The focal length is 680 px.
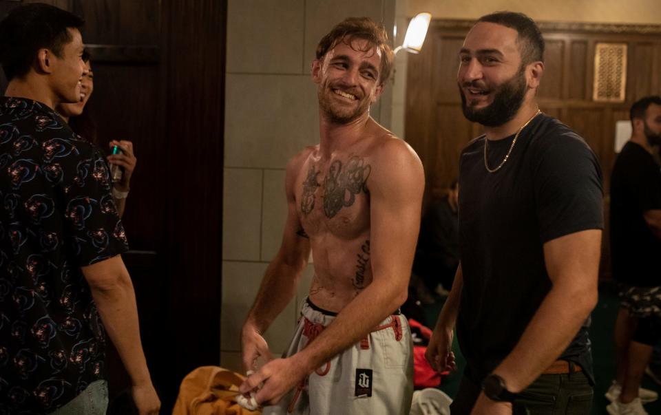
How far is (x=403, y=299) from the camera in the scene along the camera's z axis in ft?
5.63

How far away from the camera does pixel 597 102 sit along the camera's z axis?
7.96 m

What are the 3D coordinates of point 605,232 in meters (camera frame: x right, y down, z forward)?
(3.19, 0.30, 7.93)

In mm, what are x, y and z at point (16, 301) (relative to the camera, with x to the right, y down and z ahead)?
(-721, 216, 1567)

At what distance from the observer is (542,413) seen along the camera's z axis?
63.2 inches

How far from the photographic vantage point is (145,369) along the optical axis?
179 cm

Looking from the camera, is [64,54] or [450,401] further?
[450,401]

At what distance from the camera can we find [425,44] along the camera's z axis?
810 cm

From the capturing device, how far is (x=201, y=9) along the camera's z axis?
3.10 meters

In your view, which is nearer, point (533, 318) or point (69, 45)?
point (533, 318)

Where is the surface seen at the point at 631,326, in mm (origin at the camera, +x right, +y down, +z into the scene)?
(1732, 687, 3941)

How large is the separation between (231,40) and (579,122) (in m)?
5.91

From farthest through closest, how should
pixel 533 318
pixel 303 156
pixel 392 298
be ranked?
pixel 303 156
pixel 392 298
pixel 533 318

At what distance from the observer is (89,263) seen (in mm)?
1597

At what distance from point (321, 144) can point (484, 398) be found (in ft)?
2.91

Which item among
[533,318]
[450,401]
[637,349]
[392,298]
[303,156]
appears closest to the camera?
[533,318]

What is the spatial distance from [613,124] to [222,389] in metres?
6.51

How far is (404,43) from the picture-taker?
5051 mm

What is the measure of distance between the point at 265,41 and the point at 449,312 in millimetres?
1658

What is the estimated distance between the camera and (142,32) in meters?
3.13

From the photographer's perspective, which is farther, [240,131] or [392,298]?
[240,131]

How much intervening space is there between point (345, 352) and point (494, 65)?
0.82 m

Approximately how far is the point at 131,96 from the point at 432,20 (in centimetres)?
548
